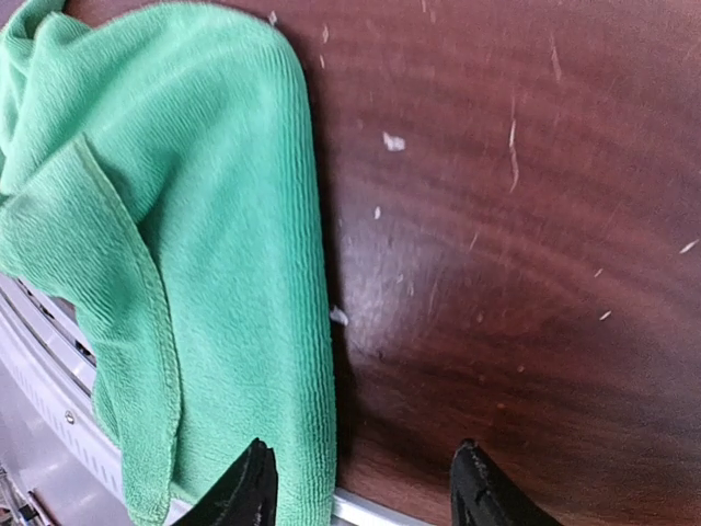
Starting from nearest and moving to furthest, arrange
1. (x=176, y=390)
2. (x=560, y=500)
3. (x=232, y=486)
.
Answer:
1. (x=232, y=486)
2. (x=560, y=500)
3. (x=176, y=390)

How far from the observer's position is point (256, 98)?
0.315 ft

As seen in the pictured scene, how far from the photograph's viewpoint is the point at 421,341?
101 mm

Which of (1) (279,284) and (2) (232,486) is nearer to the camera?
(2) (232,486)

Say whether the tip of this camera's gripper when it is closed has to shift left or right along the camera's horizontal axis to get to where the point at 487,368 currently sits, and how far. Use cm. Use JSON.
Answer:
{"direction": "right", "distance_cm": 3.5}

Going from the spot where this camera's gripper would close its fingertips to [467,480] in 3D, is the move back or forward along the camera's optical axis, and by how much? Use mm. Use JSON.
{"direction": "back", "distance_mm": 19}

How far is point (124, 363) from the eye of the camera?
12.8 centimetres

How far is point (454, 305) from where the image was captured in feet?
0.318

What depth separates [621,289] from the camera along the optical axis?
0.080 m

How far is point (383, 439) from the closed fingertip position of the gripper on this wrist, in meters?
0.019

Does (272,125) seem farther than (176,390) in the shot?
No

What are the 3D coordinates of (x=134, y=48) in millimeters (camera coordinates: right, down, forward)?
(-86, -82, 110)

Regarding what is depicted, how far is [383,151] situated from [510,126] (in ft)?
0.114

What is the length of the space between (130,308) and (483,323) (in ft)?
0.392

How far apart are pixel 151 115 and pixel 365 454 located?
0.132m

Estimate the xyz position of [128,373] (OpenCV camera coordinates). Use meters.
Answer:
(-0.094, 0.046, 0.129)

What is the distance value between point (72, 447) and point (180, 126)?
24.9 cm

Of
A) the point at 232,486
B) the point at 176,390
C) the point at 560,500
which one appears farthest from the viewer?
the point at 176,390

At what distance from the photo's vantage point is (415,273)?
0.099m

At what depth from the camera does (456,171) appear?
9.2 cm

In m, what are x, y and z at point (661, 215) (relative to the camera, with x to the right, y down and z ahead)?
(0.080, -0.012, 0.074)

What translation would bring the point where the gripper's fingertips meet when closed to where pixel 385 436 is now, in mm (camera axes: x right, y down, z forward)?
(8, 2, 17)

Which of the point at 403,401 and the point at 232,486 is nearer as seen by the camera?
the point at 232,486

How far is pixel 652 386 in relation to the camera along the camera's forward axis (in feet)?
0.259

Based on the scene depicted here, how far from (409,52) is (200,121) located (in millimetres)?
66

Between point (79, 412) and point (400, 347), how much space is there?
22.0 cm

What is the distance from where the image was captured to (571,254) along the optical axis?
8.4cm
